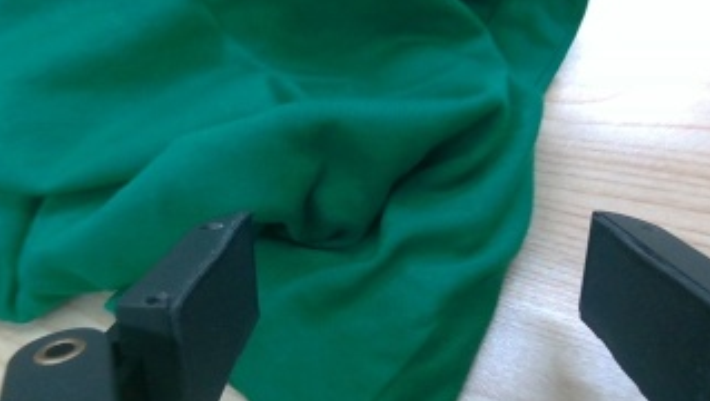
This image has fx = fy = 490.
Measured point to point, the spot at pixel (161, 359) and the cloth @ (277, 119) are 6 centimeters apart.
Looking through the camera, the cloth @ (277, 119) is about 11 centimeters away.
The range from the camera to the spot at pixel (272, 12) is 16 centimeters.
